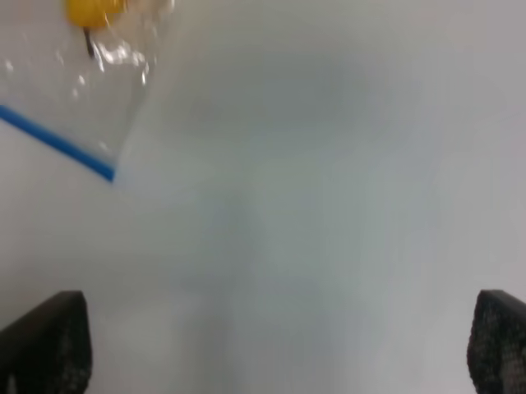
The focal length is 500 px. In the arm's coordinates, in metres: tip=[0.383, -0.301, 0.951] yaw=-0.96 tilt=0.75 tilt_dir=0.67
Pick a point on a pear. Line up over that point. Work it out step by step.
Pear: at (90, 12)
Spot straight below the gripper: (277, 358)
Gap right in the image ≈ -0.135 m
Gap up in the image ≈ 0.246 m
Image right, in the arm's axes = (cos(yaw), sin(yaw)) = (cos(-0.96), sin(-0.96)) = (0.574, -0.819)
Image up, in the arm's axes = (-sin(yaw), cos(yaw)) = (0.819, 0.574)
Move = gap right × image right + gap up × image up = -0.135 × (0.574, -0.819) + 0.246 × (0.819, 0.574) = (0.124, 0.252) m
Goal = tip + move = (0.383, -0.301) + (0.124, 0.252) = (0.507, -0.049) m
Distance to move = √(0.124² + 0.252²) = 0.281 m
Lined up to begin with (within 0.02 m)? 0.281 ≥ 0.02, so no
